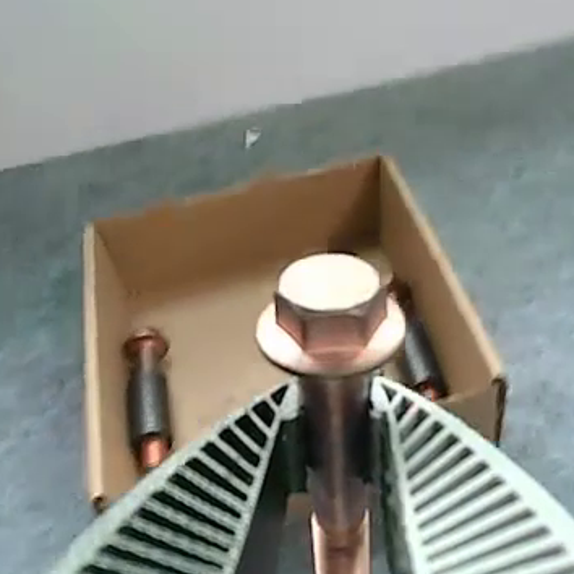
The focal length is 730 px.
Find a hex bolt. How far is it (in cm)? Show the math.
Position in the image: (146, 346)
Opposite edges: (127, 400), (167, 398)
Size in the image = √((167 - 127)² + (400 - 398)²) = 40 px
True size ≈ 1.7 cm
Depth = focal length × true size / size in the image = 730 × 1.7 / 40 = 31.0 cm
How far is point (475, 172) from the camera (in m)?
0.432
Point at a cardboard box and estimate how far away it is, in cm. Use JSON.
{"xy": [188, 268], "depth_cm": 37.8}
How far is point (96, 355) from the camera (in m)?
0.290
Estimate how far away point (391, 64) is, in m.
0.499
